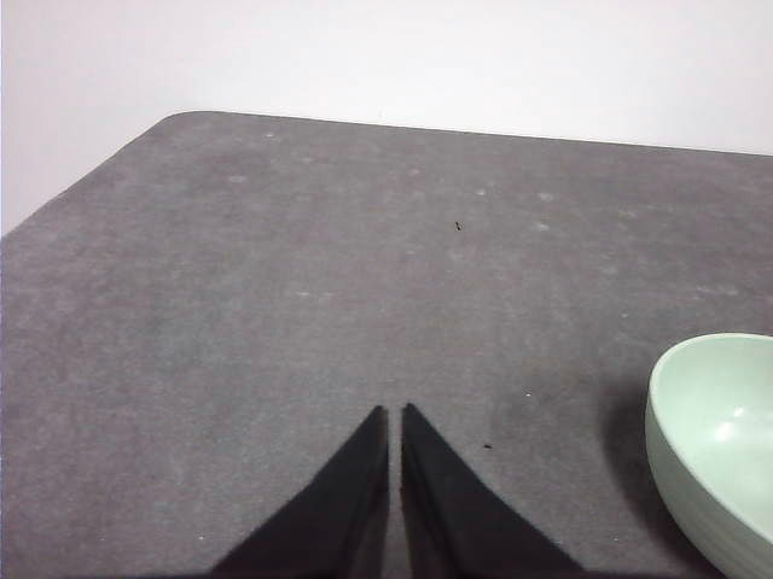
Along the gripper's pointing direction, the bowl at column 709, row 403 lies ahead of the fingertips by 126 mm.
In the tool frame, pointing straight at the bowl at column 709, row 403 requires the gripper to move down.
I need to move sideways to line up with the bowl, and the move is 151 mm right.
